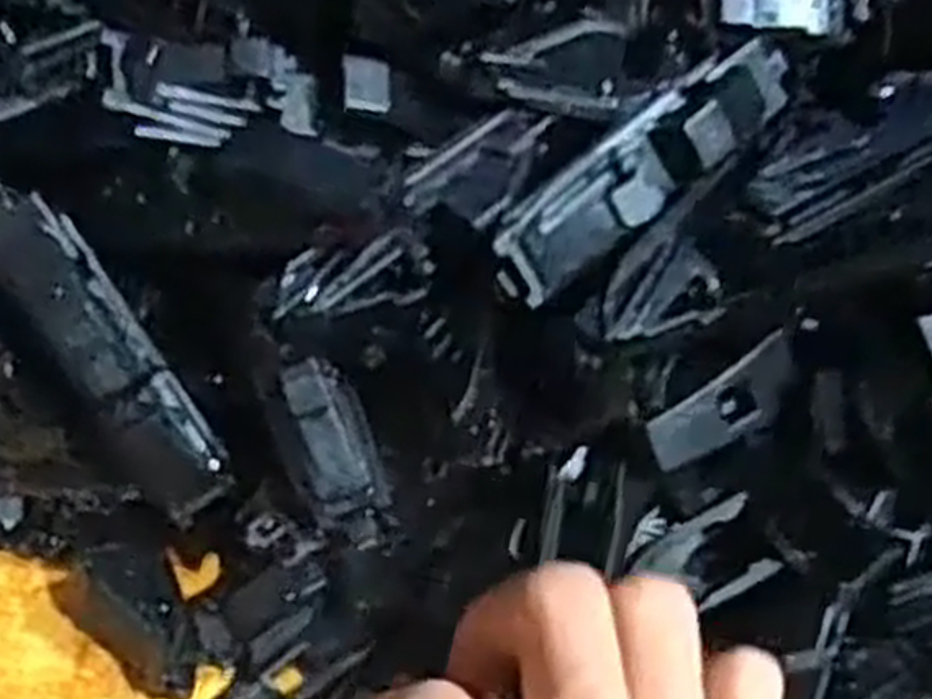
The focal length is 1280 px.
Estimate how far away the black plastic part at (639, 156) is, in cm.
26.2
